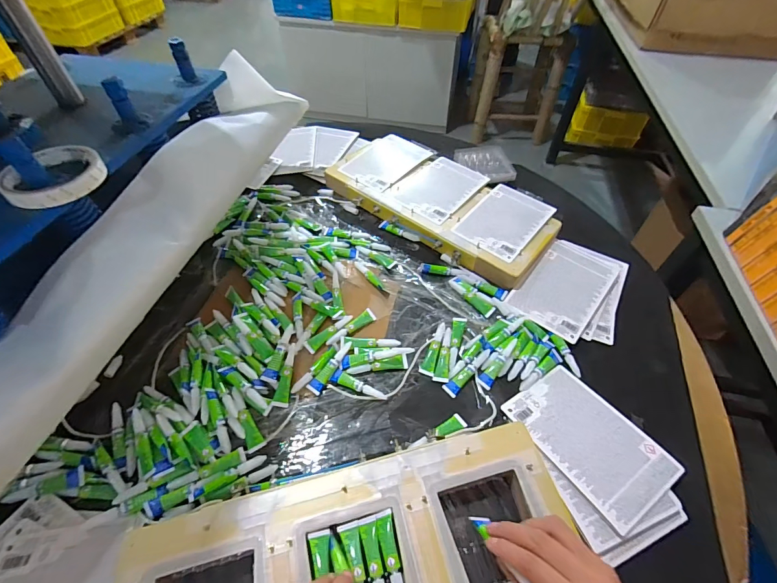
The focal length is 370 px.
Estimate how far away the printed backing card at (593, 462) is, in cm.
44.2
